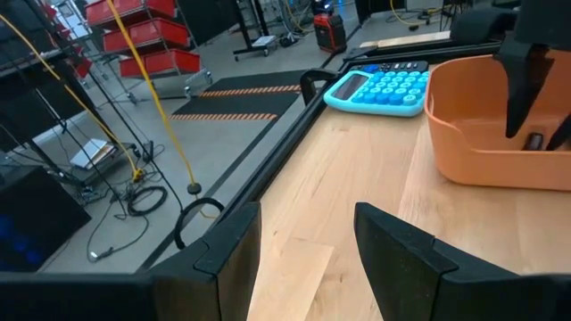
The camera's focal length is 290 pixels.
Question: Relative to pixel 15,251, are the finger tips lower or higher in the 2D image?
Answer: higher

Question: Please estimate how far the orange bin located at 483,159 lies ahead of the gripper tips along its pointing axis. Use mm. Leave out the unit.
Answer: 142

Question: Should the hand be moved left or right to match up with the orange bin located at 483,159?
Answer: right

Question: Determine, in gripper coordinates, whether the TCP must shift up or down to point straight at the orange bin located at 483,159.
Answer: down

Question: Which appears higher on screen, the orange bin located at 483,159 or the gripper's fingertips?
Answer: the orange bin located at 483,159

